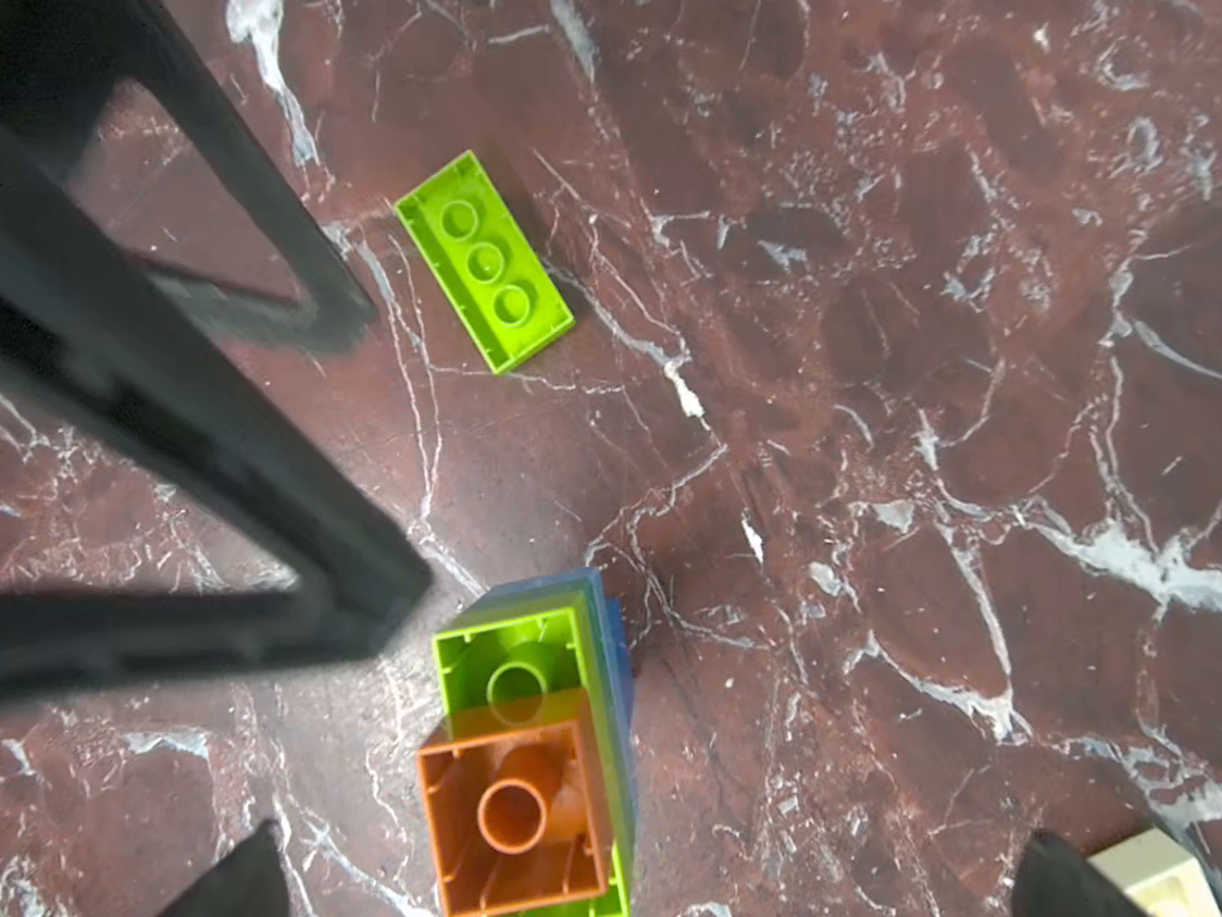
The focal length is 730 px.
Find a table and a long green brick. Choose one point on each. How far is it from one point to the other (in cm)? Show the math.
Table: at (1087, 263), depth ~ 25.2 cm
Long green brick: at (483, 281), depth ~ 24.7 cm
Gap across the image ~ 20.7 cm
Depth gap = 25.2 - 24.7 = 0.5 cm
Distance = sqrt(gap across the image**2 + depth gap**2) = sqrt(20.7**2 + 0.5**2) = 20.7 cm
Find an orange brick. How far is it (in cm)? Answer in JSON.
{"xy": [512, 816], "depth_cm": 14.3}
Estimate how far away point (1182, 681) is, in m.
0.25
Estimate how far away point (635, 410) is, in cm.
25.8
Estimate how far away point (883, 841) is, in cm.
25.4
